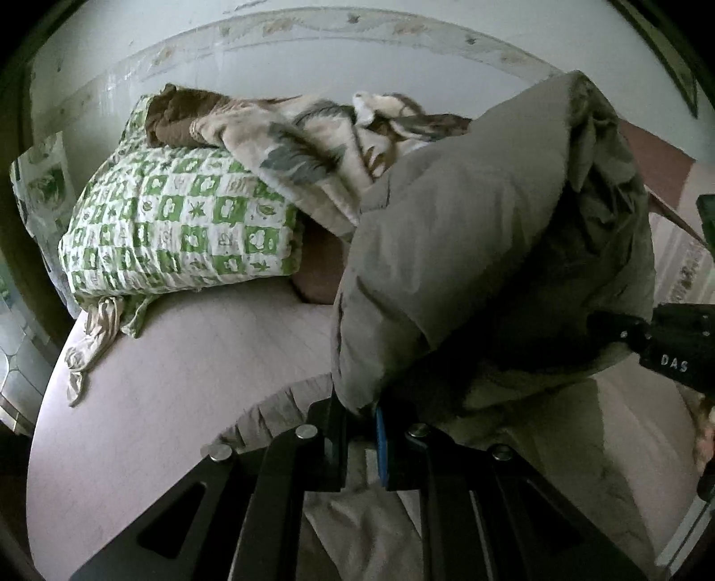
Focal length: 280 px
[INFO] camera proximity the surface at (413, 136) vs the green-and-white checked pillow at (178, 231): The green-and-white checked pillow at (178, 231)
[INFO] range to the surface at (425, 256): 60 mm
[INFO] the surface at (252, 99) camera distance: 375 mm
